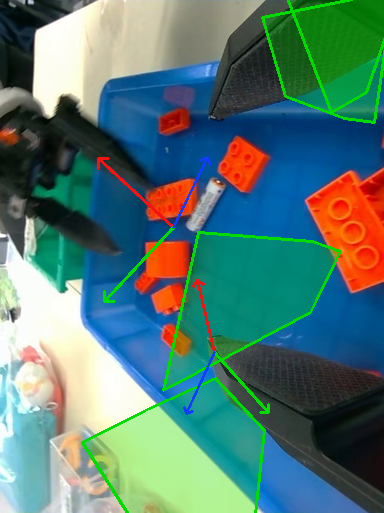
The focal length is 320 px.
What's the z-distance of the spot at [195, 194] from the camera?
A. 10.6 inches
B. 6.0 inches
A.
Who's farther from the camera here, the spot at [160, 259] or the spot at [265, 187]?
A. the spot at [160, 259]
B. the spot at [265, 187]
A.
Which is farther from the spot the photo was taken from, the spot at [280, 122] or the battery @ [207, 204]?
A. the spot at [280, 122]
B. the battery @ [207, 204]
B.
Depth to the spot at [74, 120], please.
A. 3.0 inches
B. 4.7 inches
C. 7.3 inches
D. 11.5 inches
C.
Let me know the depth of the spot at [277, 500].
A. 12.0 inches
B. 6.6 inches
B.
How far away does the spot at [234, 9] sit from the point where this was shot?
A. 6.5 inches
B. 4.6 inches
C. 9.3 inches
C.
